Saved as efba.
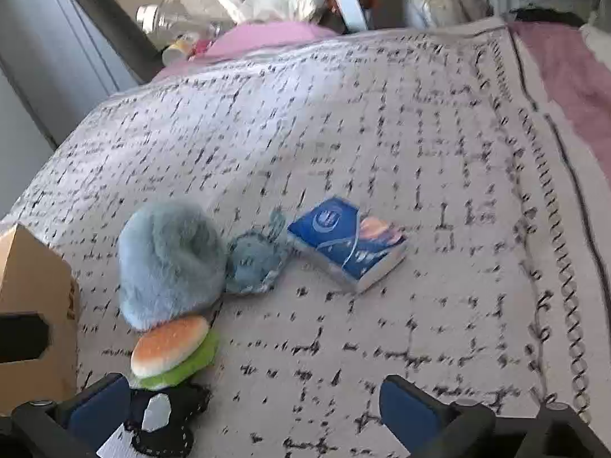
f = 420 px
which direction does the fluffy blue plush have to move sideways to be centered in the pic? Right.
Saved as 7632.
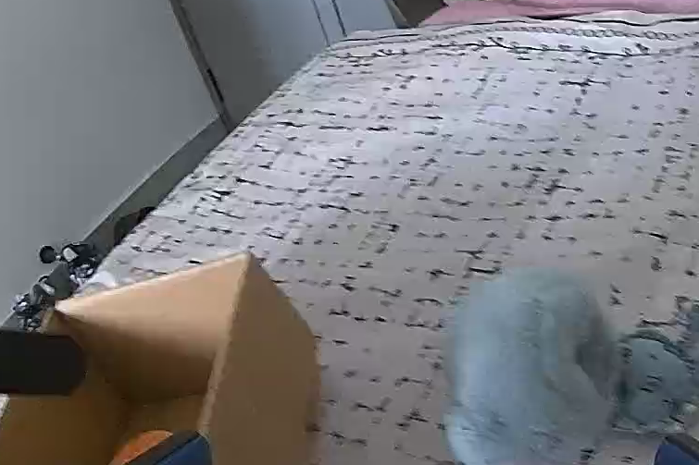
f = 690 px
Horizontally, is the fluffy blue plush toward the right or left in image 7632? Right.
